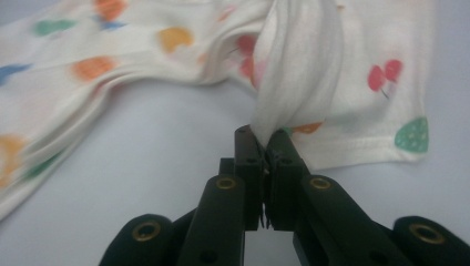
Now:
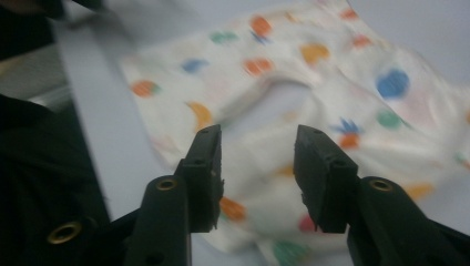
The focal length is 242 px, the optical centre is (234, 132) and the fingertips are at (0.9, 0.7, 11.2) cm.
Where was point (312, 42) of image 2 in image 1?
[174, 27]
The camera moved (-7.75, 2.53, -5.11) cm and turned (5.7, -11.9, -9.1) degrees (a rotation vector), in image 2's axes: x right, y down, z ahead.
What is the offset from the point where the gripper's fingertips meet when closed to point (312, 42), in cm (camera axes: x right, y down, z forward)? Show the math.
In image 1: (174, 27)
Lens distortion: small
Corrected for the turn = (174, 27) rotated by (-5.7, 11.9, 9.1) degrees = (241, 53)
Disparity in x = 241 - 312 = -71 px
Pixels from centre = 241 - 234 = 7 px
Depth = (focal length × move right - pixels from centre × move ahead) / disparity = (242 × (-7.75) - 7 × (-5.11)) / (-71) = (-1875.5 - (-35.77)) / (-71) = -1839.73 / (-71) = 25.9 cm
Right of the camera = (x - centre x) × depth / focal length = (312 - 234) × 25.9 / 242 = 8.3 cm
Down from the camera = (y - centre y) × depth / focal length = (42 - 132) × 25.9 / 242 = -9.6 cm
From the fingertips = (right, down, depth) - fingertips = (8.3, -9.6, 25.9) - (0.9, 0.7, 11.2) = (7.4, -10.3, 14.7) cm
Would closing now pinch that exact spot? no
